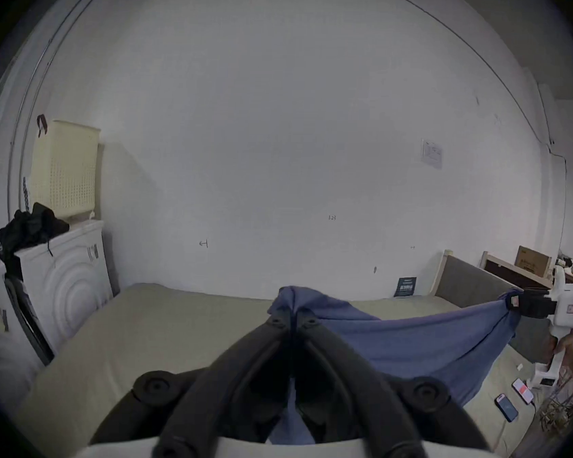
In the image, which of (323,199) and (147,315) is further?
(323,199)

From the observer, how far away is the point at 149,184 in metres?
0.833

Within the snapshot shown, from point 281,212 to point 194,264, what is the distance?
0.539m

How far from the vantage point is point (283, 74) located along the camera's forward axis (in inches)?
31.00

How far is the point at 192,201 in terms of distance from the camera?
88.3 cm

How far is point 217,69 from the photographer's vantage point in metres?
0.738

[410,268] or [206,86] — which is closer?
[206,86]

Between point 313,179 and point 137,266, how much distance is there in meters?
1.112

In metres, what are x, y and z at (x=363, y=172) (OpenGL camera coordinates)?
(0.409, 0.303, -0.952)

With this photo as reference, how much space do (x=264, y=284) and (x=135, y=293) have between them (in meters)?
0.713

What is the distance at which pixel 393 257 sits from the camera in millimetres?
1089

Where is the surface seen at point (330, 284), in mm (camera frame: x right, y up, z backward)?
(249, -321, -1064)

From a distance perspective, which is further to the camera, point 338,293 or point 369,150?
point 338,293

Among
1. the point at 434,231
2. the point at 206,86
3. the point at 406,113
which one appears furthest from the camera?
the point at 434,231

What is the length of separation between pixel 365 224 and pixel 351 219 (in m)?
0.096

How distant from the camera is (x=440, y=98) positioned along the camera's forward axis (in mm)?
890

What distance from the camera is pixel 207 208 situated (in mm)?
900

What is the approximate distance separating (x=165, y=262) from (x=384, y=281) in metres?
1.320

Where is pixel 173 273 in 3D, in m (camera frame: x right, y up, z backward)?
(-0.630, -0.243, -0.944)

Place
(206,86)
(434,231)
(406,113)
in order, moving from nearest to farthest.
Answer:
(206,86)
(406,113)
(434,231)

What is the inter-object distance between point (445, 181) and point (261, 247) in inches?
51.82

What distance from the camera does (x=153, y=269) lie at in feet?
3.031

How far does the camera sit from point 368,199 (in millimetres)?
987
